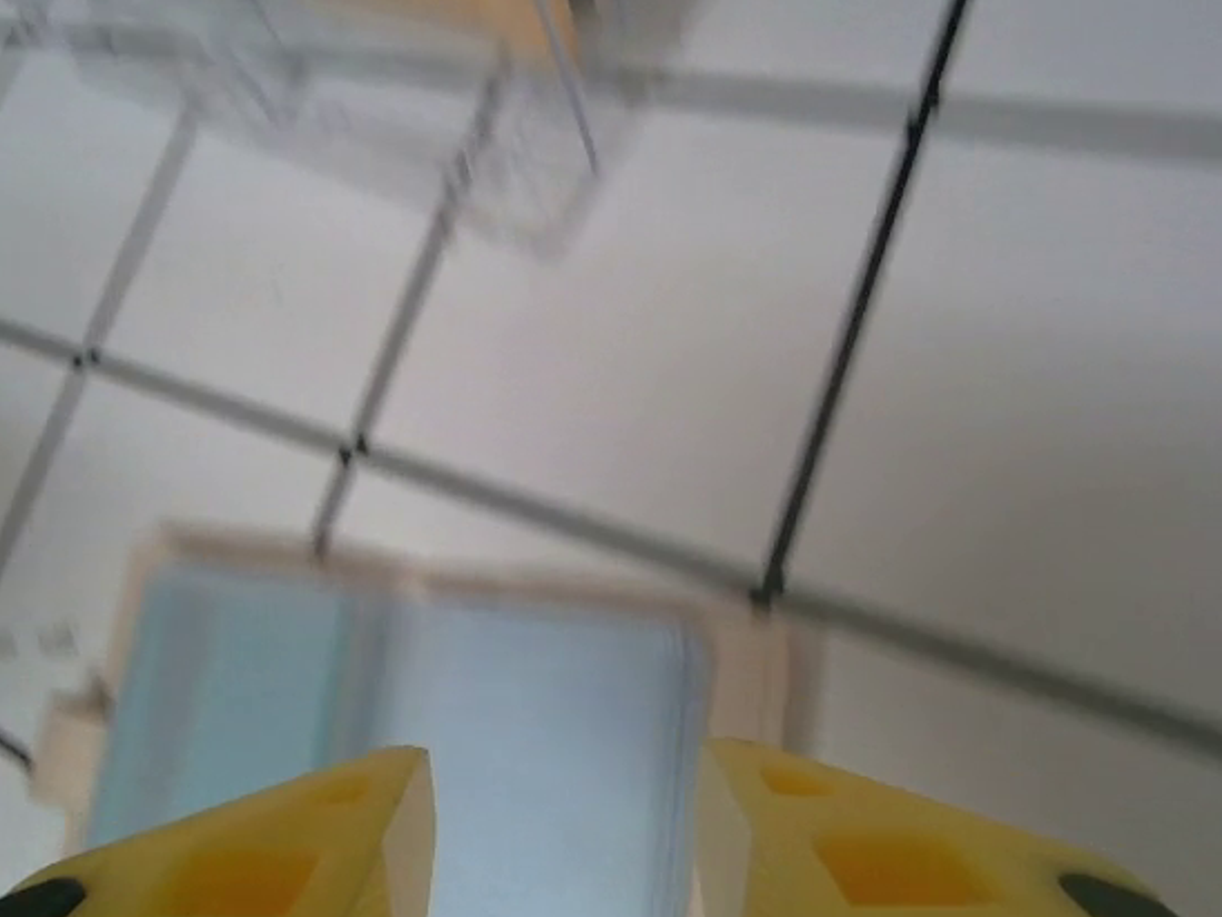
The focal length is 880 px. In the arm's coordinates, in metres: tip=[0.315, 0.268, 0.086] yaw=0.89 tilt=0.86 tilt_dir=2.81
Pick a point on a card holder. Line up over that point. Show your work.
Card holder: pixel (480, 724)
Where the gripper would land: (717, 777)
Offset right in the image ≈ -0.044 m
Offset up in the image ≈ 0.011 m
Image right, in the arm's axes = (cos(yaw), sin(yaw)) = (cos(0.89), sin(0.89)) = (0.629, 0.777)
Image up, in the arm's axes = (-sin(yaw), cos(yaw)) = (-0.777, 0.629)
Move = offset right × image right + offset up × image up = -0.044 × (0.629, 0.777) + 0.011 × (-0.777, 0.629) = (-0.036, -0.027) m
Target = tip + move = (0.315, 0.268) + (-0.036, -0.027) = (0.279, 0.241) m
Length of the move = √((-0.036)² + (-0.027)²) = 0.045 m
Lined up to begin with (within 0.02 m)? 0.045 ≥ 0.02, so no
